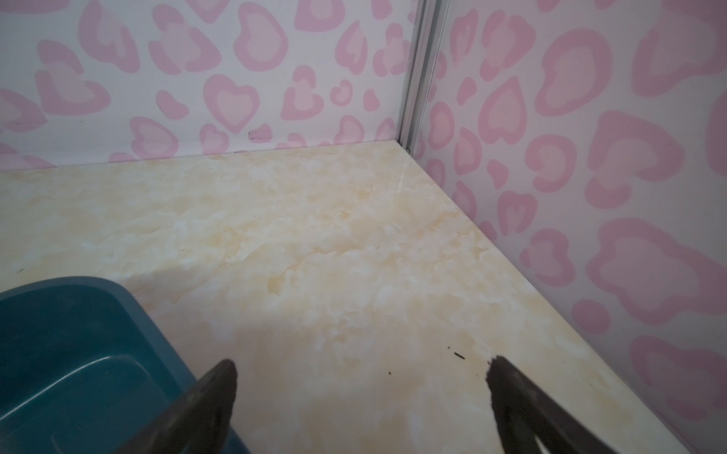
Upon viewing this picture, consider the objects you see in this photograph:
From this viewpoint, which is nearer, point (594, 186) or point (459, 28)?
point (594, 186)

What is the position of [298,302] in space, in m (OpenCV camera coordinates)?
(-0.053, 0.060, 0.216)

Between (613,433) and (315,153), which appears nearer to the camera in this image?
(613,433)

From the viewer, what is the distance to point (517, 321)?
224 millimetres

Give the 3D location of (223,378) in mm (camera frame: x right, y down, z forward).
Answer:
(-46, 47, 85)

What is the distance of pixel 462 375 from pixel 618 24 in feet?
0.987

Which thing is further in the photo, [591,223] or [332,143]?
[332,143]

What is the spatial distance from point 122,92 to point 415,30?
16.40 inches

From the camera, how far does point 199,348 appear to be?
179mm

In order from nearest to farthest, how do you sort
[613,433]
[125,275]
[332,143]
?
[613,433] → [125,275] → [332,143]

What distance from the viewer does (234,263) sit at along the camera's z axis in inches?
9.39

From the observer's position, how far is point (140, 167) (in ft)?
1.098

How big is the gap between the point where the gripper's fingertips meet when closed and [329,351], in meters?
0.103

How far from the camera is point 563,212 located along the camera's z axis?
0.277 metres

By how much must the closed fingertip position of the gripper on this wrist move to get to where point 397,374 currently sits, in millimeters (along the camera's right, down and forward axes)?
(27, 48, 88)

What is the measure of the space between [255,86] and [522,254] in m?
0.429

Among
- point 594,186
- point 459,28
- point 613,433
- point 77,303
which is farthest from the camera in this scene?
point 459,28

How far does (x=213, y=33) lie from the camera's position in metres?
0.323

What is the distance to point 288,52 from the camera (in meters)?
0.363

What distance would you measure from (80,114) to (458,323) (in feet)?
1.643

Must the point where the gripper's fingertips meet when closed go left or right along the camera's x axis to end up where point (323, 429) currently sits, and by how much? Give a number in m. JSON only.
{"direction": "left", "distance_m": 0.022}

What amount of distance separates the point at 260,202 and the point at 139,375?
0.186 m

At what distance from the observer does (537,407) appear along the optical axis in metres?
0.069

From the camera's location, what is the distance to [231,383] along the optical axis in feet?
0.295

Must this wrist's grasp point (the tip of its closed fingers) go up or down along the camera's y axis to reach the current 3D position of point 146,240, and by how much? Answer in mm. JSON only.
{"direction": "up", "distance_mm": 39}

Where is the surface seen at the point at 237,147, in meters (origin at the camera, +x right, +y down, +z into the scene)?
(-0.203, -0.122, 0.415)

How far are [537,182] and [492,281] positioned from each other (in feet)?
0.434
